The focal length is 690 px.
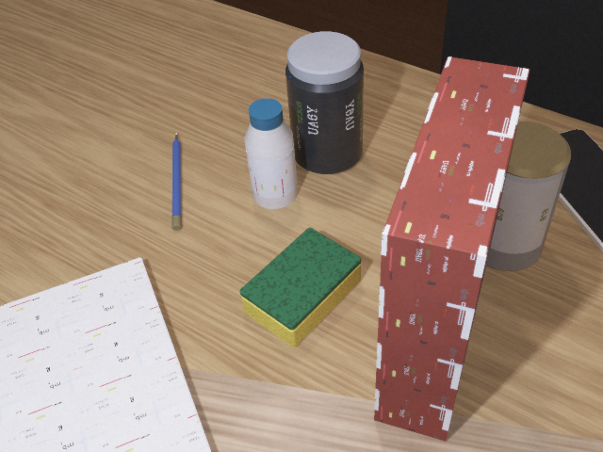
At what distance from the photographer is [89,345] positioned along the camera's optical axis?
0.566 meters

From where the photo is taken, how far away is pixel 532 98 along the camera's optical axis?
6.425 feet

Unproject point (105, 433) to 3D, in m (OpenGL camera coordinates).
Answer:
(-0.144, -0.153, -0.513)

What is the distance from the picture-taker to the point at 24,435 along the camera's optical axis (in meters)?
0.516

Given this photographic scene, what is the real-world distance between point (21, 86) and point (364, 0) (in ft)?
6.658

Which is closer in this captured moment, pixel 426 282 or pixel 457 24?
pixel 426 282

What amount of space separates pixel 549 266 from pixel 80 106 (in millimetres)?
543

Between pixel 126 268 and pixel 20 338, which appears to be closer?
pixel 20 338

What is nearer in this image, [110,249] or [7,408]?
[7,408]

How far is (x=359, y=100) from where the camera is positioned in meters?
0.654

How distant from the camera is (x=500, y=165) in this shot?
1.293ft

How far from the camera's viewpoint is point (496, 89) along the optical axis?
44.1 centimetres

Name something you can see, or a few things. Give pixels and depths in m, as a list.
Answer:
- jar (325, 101): 0.632 m
- sponge (301, 286): 0.573 m
- bottle (270, 155): 0.628 m

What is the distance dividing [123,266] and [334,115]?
0.772ft

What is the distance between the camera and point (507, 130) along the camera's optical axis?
1.358 feet

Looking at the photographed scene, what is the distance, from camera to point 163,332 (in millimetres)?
570

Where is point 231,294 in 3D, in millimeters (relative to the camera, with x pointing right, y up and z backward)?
(-62, -60, -613)

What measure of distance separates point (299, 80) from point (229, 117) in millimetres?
167
